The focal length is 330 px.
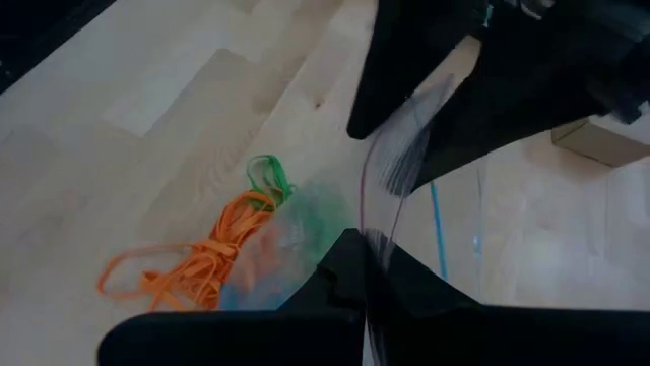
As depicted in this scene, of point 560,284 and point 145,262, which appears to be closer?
point 145,262

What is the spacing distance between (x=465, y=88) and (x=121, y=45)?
35.4 cm

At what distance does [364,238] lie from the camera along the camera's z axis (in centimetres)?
9.3

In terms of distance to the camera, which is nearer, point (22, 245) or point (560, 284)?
point (22, 245)

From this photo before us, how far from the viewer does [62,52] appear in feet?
1.017

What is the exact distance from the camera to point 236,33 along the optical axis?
372 mm

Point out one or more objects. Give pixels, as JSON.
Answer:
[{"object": "bands", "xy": [203, 265]}]

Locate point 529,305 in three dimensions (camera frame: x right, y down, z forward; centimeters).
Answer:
(20.3, 12.2, 32.9)

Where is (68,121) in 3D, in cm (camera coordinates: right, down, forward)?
(-22.8, -5.5, 28.6)

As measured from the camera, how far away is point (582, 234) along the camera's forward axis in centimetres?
38.4

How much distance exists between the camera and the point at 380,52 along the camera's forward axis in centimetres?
13.7

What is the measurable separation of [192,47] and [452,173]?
316 mm

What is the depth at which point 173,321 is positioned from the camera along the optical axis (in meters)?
0.036

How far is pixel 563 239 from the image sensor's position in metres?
0.373

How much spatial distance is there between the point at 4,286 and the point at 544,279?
1.548 feet

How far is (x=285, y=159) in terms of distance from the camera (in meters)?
0.324

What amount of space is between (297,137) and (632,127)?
0.413 metres

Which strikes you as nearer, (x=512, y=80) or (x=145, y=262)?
(x=512, y=80)
